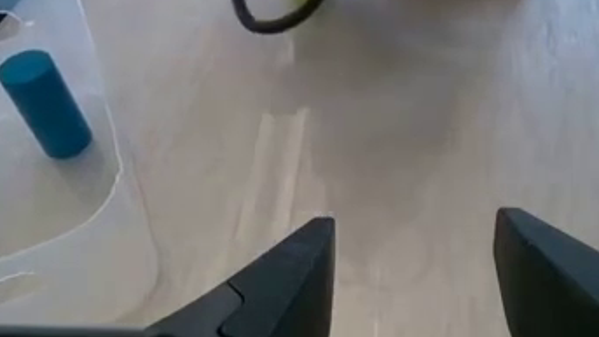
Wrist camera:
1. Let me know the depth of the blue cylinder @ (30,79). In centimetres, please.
30.2 centimetres
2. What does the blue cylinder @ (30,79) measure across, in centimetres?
2.9 centimetres
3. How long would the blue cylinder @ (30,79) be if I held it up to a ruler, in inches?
2.6 inches
